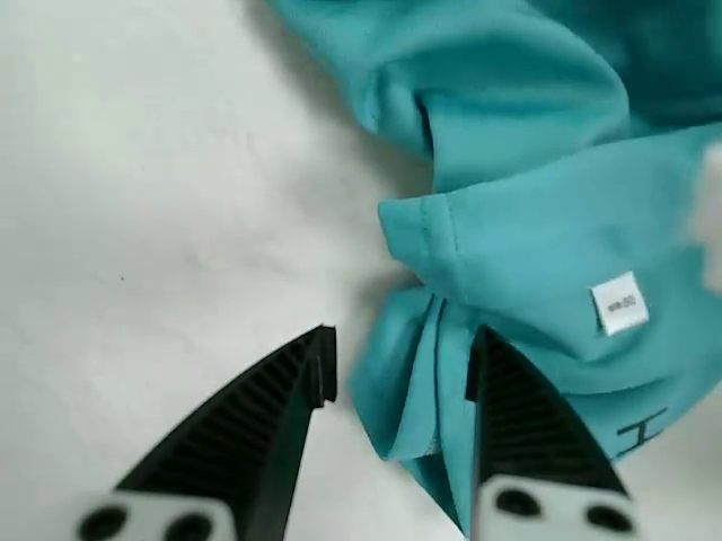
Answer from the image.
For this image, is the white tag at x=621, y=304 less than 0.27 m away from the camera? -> yes
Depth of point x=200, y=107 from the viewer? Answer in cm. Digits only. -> 18.4
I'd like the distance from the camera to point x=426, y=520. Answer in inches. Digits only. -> 9.0
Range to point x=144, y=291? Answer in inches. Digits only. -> 8.0
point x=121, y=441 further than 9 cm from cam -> yes
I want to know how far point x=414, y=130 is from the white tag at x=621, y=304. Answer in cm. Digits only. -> 9.6
